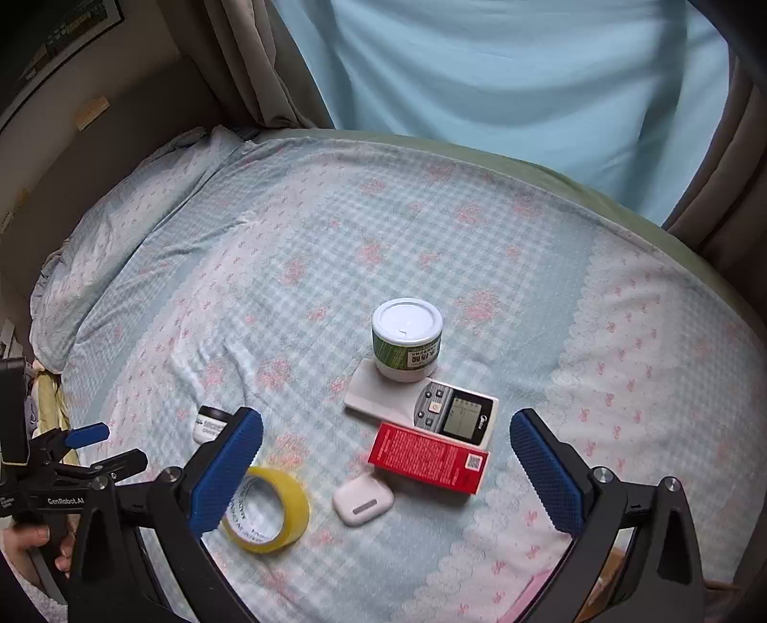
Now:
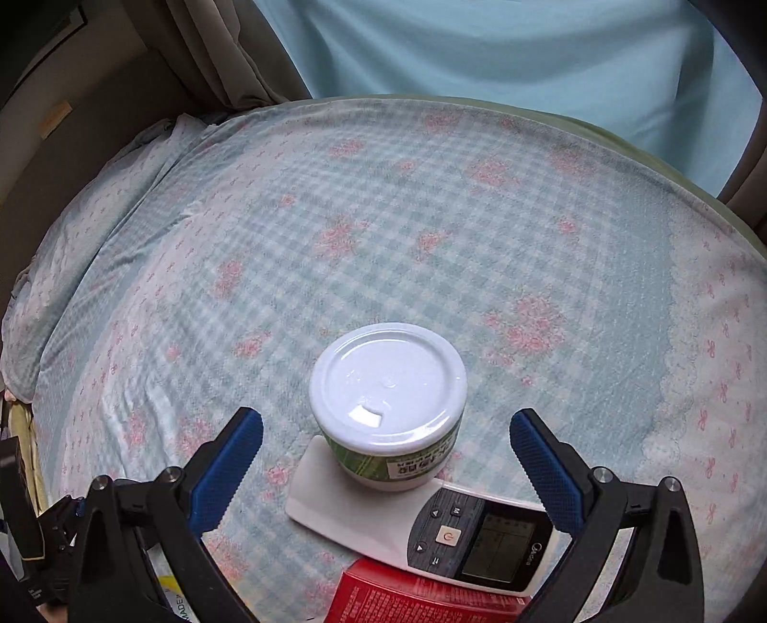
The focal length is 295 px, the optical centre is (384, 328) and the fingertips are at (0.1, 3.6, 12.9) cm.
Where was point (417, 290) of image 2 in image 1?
[419, 285]
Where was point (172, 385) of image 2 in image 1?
[252, 340]
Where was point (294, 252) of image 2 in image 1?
[342, 259]
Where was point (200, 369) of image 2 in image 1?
[278, 329]
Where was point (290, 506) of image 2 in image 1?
[347, 397]
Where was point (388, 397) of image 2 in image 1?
[408, 326]
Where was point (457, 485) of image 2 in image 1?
[439, 381]
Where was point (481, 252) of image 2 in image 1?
[456, 266]
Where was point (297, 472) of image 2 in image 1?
[351, 380]
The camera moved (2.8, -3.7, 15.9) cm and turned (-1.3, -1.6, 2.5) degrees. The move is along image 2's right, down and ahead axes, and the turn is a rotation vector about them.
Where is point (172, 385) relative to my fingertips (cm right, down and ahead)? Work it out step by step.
Match in image 1: (252, 340)
Lens distortion: too large to triangulate
Depth ≈ 21.8 cm
Right of the camera ≈ -19.7 cm
Down from the camera ≈ 5.3 cm
Offset = (right, down, depth) - fingertips = (-19.7, 5.3, 21.8) - (0.1, 3.6, 12.9) = (-19.8, 1.7, 8.9) cm
Between the fingers? no
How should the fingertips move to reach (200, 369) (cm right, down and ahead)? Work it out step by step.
Match in image 1: (278, 329)
Lens distortion: too large to triangulate
Depth ≈ 21.7 cm
Right of the camera ≈ -16.0 cm
Down from the camera ≈ 3.6 cm
Offset = (right, down, depth) - fingertips = (-16.0, 3.6, 21.7) - (0.1, 3.6, 12.9) = (-16.1, 0.0, 8.8) cm
Between the fingers? no
